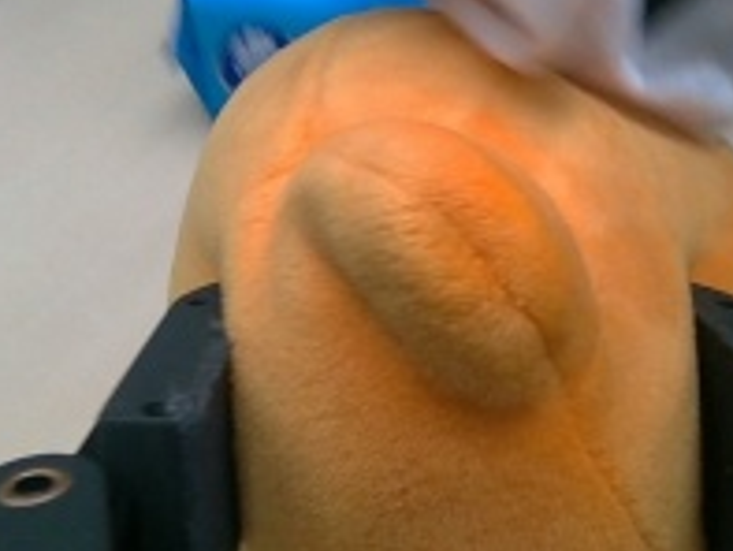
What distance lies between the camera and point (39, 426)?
0.232m

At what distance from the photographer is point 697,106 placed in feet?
0.362

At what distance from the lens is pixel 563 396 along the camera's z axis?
0.246ft

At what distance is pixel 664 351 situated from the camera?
81mm

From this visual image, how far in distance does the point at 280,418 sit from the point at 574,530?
0.097 feet

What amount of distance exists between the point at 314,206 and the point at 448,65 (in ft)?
0.083

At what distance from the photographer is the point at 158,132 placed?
350 mm

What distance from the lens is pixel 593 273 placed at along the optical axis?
78 millimetres

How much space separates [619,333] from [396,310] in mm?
23

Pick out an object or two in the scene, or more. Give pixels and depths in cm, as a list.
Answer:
- orange plush toy [470, 396]: 7.3 cm

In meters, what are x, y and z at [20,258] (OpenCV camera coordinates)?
(-0.126, -0.006, 0.296)

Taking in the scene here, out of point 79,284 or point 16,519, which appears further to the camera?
point 79,284

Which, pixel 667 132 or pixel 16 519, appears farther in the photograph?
pixel 667 132

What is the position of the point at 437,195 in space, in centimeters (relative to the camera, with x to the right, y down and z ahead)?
(0.6, -0.7, 7.2)

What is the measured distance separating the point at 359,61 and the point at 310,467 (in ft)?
0.150

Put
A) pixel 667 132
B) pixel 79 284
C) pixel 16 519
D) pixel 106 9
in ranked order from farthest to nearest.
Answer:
pixel 106 9, pixel 79 284, pixel 667 132, pixel 16 519

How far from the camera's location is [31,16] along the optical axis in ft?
1.577

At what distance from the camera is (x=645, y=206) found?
0.086 m
